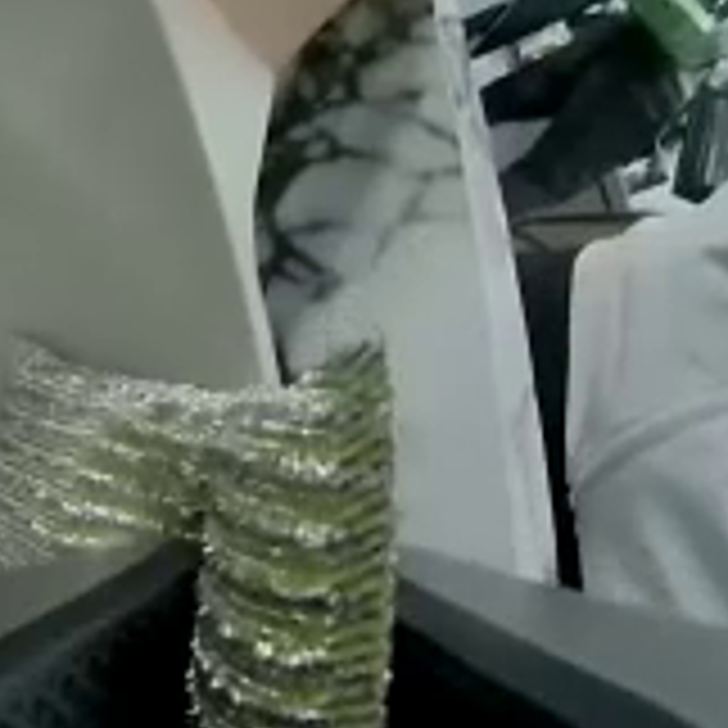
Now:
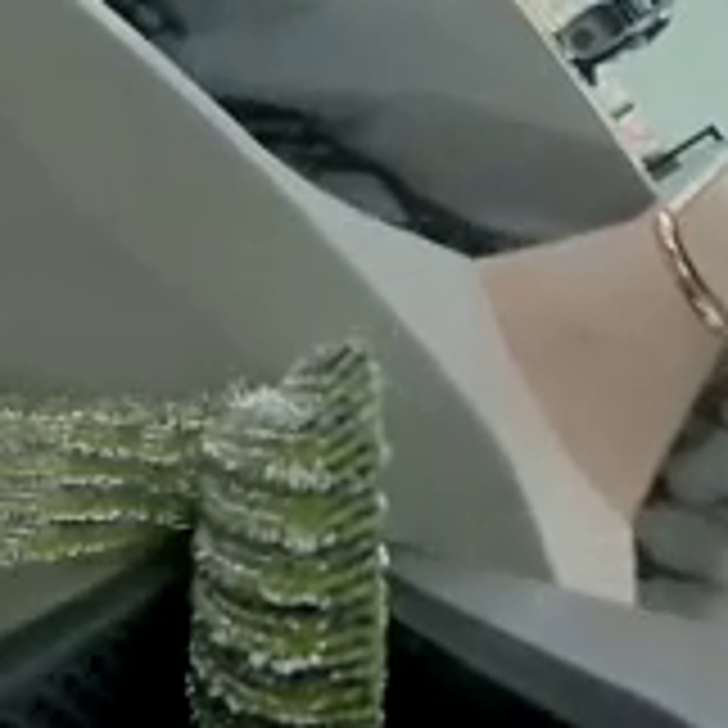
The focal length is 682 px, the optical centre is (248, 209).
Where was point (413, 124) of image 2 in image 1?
out of view
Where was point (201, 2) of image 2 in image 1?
out of view
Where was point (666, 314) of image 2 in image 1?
out of view
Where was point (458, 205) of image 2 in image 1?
out of view
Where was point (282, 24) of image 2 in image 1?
out of view
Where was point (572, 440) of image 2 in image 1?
out of view
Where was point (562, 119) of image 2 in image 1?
out of view
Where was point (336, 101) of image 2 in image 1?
out of view
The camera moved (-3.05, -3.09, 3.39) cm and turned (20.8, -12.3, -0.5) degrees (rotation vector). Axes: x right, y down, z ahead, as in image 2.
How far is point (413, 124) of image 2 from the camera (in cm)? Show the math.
Match in image 1: out of view, so can't triangulate
Estimated depth: about 19.1 cm
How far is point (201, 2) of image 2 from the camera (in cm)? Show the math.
Match in image 1: out of view, so can't triangulate
Estimated depth: about 18.5 cm
